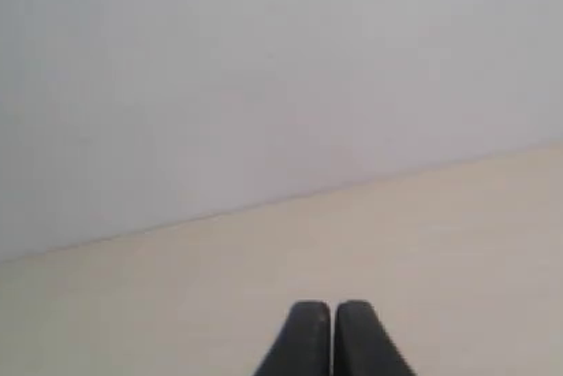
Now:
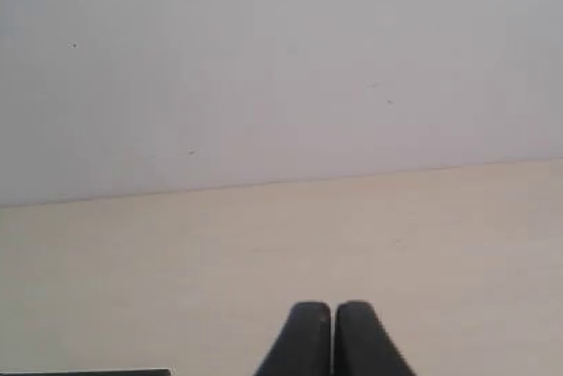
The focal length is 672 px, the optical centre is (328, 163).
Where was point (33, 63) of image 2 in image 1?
[261, 89]
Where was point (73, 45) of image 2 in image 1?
[293, 67]
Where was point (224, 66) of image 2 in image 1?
[438, 63]
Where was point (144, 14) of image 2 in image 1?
[354, 25]
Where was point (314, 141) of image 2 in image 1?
[543, 126]
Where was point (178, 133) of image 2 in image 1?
[399, 136]
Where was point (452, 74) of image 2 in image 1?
out of view
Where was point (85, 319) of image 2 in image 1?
hidden
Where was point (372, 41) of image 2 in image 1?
out of view
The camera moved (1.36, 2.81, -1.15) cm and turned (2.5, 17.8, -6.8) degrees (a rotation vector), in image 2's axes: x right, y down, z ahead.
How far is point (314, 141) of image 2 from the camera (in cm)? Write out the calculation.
In image 1: (543, 126)
Lens distortion: small
With the camera's turn undone = (543, 126) rotated by (-2.5, -17.8, 6.8) degrees = (329, 169)
Parallax in y = 169 - 141 = 28 px
Pixels from centre = 169 - 163 = 6 px
Depth = (focal length * move down - pixels from centre * move ahead) / parallax = (672 * 2.81 - 6 * (-1.15)) / 28 = (1888.32 - (-6.9)) / 28 = 1895.22 / 28 = 67.7 cm
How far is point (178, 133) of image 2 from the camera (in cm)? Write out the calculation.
In image 1: (399, 136)
Lens distortion: small
With the camera's turn undone = (399, 136) rotated by (-2.5, -17.8, 6.8) degrees = (189, 161)
Parallax in y = 161 - 133 = 28 px
Pixels from centre = 161 - 163 = -2 px
Depth = (focal length * move down - pixels from centre * move ahead) / parallax = (672 * 2.81 - (-2) * (-1.15)) / 28 = (1888.32 - 2.3) / 28 = 1886.02 / 28 = 67.4 cm
